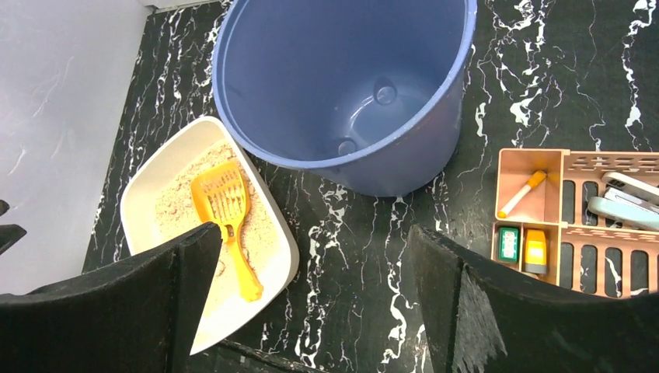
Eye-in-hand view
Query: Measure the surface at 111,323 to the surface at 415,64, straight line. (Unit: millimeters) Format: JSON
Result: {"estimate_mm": 492}
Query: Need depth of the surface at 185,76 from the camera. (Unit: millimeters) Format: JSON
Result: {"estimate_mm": 762}
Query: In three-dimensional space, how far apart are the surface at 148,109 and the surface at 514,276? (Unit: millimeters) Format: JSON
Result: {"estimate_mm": 876}
